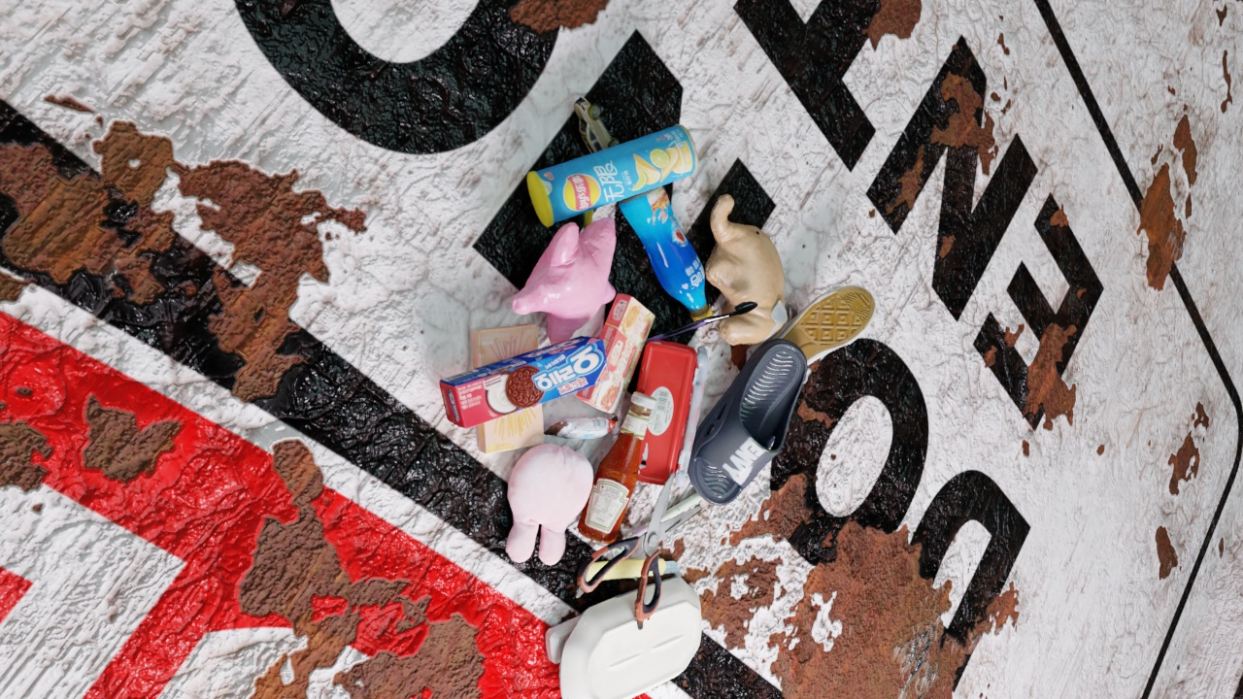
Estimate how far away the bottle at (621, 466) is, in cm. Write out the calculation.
Edges: (644, 394), (595, 540)
Physical size: about 20.8 cm
Size in the image = sqrt((644 - 595)^2 + (540 - 394)^2) = 154 px
Focal length: about 890 px
Distance = focal length * physical size / size in the image = 890 * 20.8 / 154 = 120.2 cm
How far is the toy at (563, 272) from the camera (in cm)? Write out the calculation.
Edges: (614, 219), (546, 323)
Physical size: about 15.7 cm
Size in the image = sqrt((614 - 546)^2 + (323 - 219)^2) = 124 px
Distance = focal length * physical size / size in the image = 890 * 15.7 / 124 = 112.7 cm
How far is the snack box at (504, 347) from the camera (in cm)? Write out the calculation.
Edges: (503, 327), (511, 450)
Physical size: about 15.7 cm
Size in the image = sqrt((511 - 503)^2 + (450 - 327)^2) = 123 px
Distance = focal length * physical size / size in the image = 890 * 15.7 / 123 = 113.6 cm
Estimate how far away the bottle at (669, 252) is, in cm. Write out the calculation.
Edges: (639, 195), (701, 318)
Physical size: about 19.1 cm
Size in the image = sqrt((701 - 639)^2 + (318 - 195)^2) = 138 px
Distance = focal length * physical size / size in the image = 890 * 19.1 / 138 = 123.2 cm
